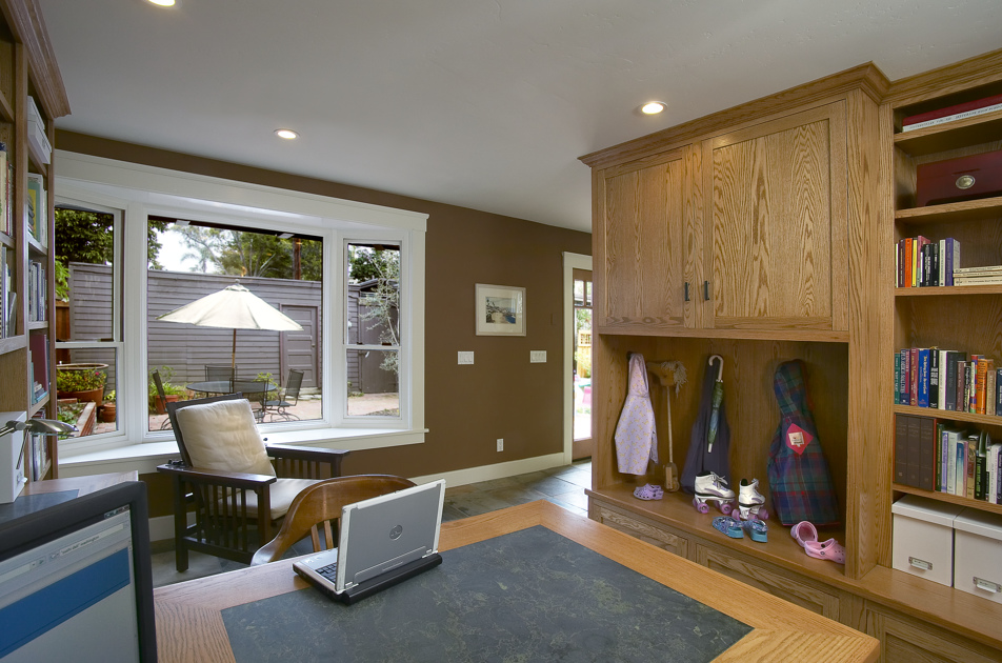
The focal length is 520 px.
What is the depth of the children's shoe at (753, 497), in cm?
250.2
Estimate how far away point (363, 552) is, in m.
1.200
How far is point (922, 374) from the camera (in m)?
2.025
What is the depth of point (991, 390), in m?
1.879
